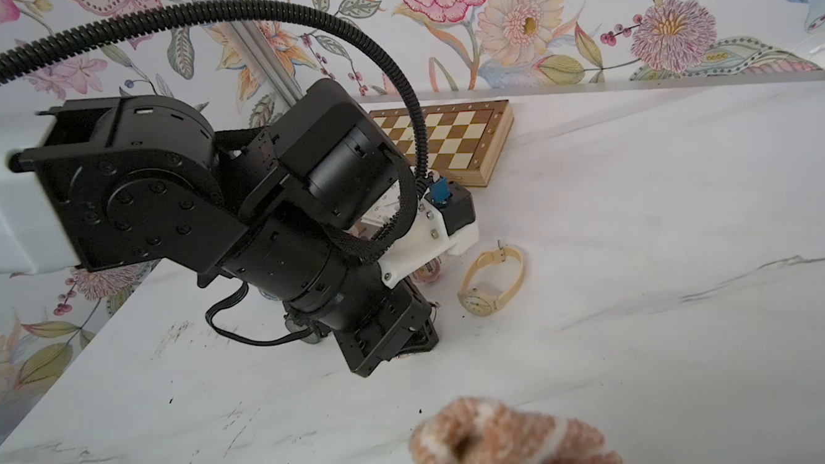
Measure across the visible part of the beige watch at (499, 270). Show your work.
Real size ≈ 7.8 cm
Endpoints: (471, 313), (515, 247)
Size in pixels = √((515 - 471)² + (313 - 247)²) = 79 px
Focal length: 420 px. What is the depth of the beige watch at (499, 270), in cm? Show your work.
Distance from the camera = focal length · real size / size in pixels = 420 · 7.8 / 79 = 41.5 cm
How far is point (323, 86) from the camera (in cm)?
23.2
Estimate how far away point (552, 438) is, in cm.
8.2
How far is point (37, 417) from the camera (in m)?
0.55
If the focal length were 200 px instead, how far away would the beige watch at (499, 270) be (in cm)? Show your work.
Distance from the camera = focal length · real size / size in pixels = 200 · 7.8 / 79 = 19.7 cm
